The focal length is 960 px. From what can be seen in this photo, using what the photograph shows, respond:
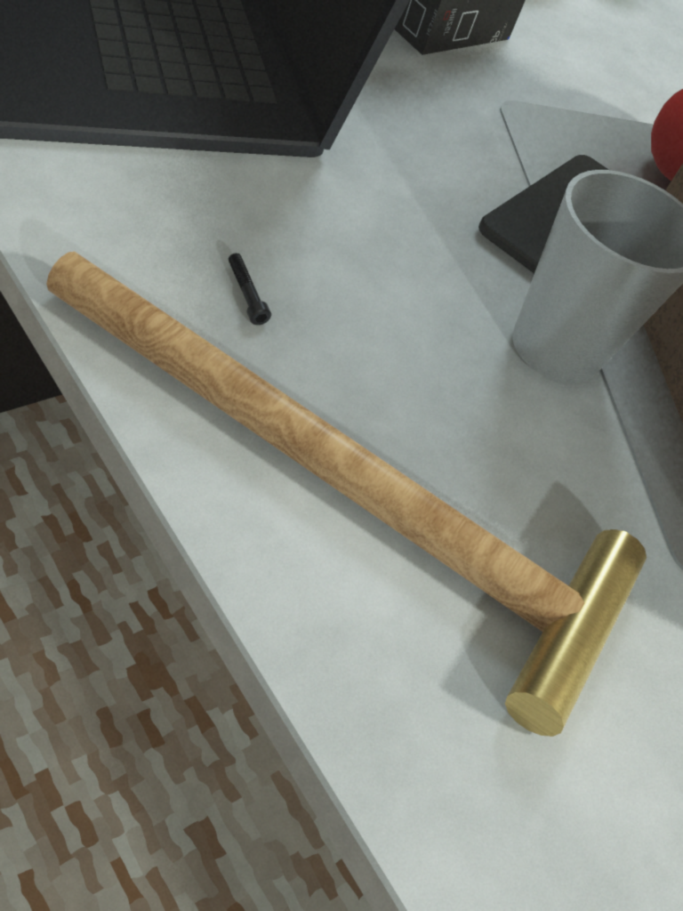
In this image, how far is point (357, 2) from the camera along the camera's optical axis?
0.59m

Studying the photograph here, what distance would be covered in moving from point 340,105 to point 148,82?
0.411ft

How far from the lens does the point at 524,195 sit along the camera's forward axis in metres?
0.65

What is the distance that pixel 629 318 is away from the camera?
0.51 metres

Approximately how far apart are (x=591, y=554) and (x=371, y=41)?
1.099 feet

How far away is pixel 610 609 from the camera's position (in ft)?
1.45

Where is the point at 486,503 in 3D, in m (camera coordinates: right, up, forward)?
(0.075, -0.025, 0.493)

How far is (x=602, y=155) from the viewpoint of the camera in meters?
0.73

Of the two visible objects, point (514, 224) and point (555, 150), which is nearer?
point (514, 224)

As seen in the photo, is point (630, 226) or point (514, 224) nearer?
point (630, 226)

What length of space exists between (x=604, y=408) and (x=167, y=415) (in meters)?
0.26

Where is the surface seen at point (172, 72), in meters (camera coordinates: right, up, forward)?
(-0.111, 0.252, 0.629)

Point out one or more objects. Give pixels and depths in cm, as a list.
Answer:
- bolt (249, 291): 52.8 cm

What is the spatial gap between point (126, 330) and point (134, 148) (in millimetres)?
174

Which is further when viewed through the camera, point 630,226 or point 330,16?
point 330,16

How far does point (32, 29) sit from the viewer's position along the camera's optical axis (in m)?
0.62

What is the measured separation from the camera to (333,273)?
57.0cm

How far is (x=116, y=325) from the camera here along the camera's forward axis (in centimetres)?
47.8
